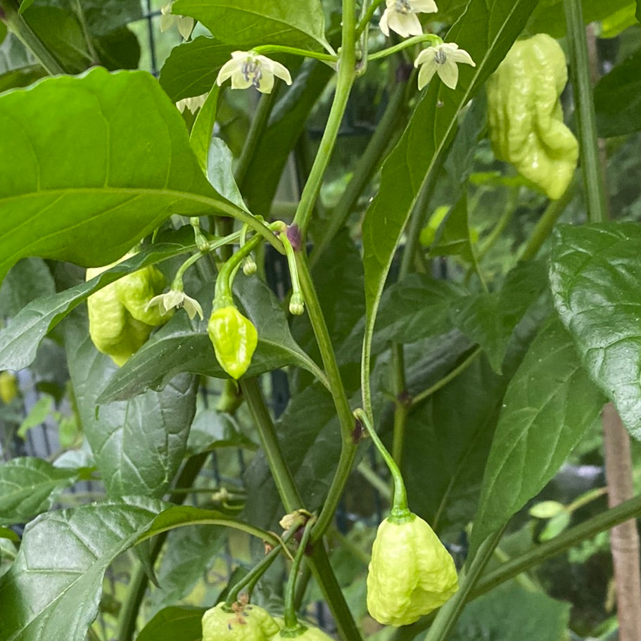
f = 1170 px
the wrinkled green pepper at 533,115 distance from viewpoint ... 0.40 m
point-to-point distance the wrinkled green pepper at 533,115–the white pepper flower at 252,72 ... 0.12 m
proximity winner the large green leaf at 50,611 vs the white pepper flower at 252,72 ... the white pepper flower
